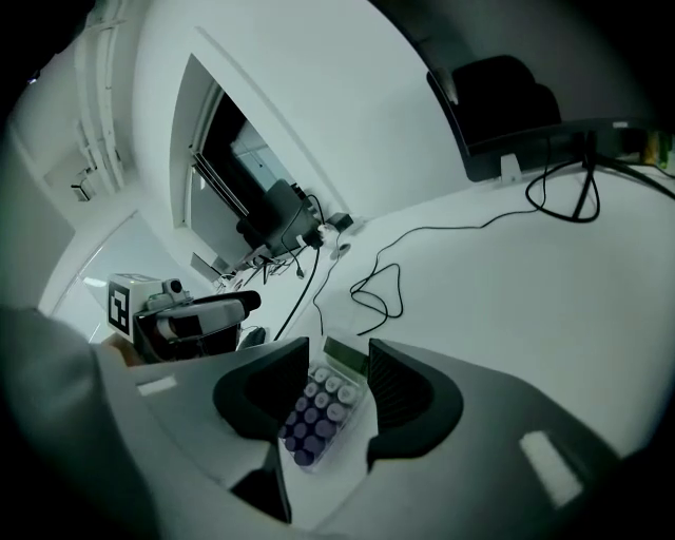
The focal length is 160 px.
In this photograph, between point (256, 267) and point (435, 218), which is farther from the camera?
point (256, 267)

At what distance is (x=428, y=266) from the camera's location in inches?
8.64

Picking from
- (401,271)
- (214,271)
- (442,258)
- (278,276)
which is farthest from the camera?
(214,271)

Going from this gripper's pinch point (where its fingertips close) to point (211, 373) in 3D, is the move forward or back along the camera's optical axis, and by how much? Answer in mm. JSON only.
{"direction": "back", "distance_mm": 62}

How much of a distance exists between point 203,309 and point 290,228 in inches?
19.44

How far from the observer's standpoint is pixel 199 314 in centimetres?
12.8

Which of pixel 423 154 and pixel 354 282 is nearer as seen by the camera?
pixel 354 282

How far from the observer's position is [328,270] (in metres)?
0.39

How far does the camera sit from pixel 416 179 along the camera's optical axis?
0.38 m

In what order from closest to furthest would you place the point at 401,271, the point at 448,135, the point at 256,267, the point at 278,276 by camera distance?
the point at 401,271 < the point at 448,135 < the point at 278,276 < the point at 256,267

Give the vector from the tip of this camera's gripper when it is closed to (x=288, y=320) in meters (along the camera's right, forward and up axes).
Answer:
(-0.093, 0.198, -0.056)

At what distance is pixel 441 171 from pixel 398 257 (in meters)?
0.29

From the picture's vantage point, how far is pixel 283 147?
0.44 meters

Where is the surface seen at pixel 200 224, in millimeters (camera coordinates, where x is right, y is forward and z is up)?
(-666, 623, 203)

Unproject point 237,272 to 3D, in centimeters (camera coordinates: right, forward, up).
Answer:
(-82.9, 119.6, -5.5)

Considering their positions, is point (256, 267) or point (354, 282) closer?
point (354, 282)

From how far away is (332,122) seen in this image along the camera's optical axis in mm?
355

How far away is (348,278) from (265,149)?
838 millimetres

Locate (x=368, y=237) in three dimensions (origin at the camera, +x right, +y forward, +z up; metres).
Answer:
(0.075, 0.388, 0.070)

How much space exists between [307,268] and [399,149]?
0.41 metres

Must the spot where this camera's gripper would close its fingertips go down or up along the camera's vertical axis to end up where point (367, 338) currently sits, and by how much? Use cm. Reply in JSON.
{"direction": "down", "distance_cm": 4.1}

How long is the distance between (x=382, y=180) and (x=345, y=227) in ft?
0.61

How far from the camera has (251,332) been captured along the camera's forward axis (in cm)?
34.4

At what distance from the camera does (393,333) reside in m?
0.18

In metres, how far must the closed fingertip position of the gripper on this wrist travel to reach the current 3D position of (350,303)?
0.16

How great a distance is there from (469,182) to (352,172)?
328 mm

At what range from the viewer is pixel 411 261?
0.25 m
